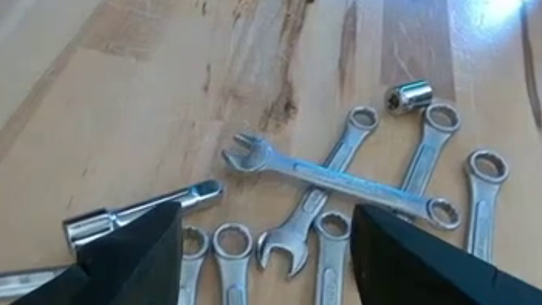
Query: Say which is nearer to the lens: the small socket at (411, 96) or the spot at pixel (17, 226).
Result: The spot at pixel (17, 226).
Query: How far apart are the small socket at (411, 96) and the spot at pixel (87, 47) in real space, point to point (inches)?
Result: 7.4 inches.
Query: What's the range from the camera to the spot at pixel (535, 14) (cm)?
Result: 37.9 centimetres.
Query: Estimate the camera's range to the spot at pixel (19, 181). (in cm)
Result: 22.3 centimetres.
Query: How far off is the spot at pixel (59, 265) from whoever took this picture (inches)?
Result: 8.0 inches.
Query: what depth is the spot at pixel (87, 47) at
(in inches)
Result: 11.3 inches.
